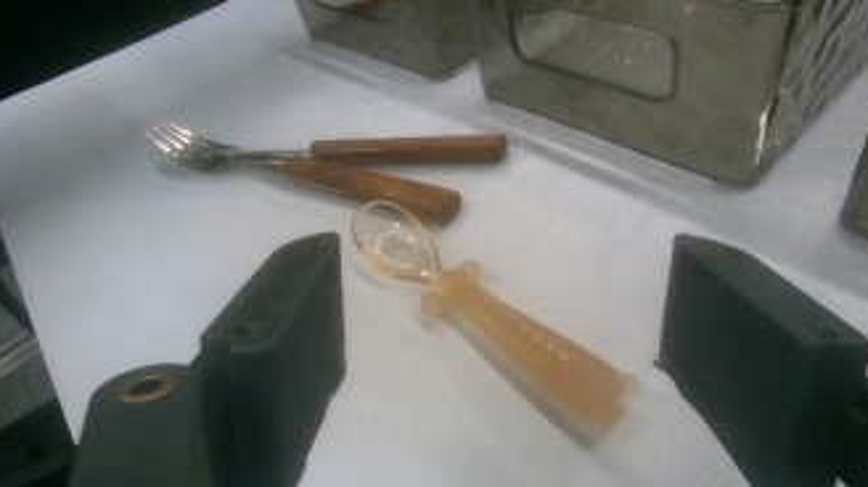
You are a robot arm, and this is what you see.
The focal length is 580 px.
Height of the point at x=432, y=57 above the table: 1.5 centimetres.
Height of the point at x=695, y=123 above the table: 2.7 centimetres.
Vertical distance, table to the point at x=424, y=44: 2.3 centimetres.
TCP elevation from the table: 8.4 centimetres.
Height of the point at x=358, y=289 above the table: 0.0 centimetres.
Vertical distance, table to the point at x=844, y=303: 0.0 centimetres.
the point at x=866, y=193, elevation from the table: 2.0 centimetres.
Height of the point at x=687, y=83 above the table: 4.3 centimetres.
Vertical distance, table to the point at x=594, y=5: 6.7 centimetres.
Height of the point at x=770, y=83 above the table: 4.8 centimetres.
